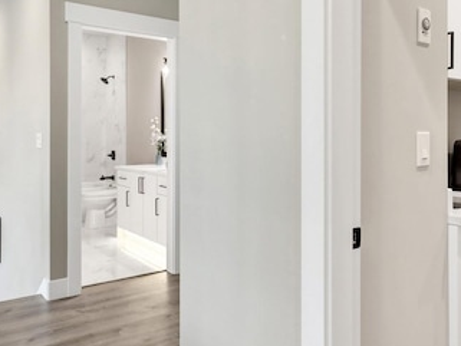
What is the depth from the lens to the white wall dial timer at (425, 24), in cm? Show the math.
Edges: (424, 8), (424, 45)
Real size across the view ~ 11.4 cm
Size in pixels = 45 - 8 = 37 px
Focal length ~ 490 px
Depth = focal length * real size / size in pixels = 490 * 11.4 / 37 = 151.0 cm
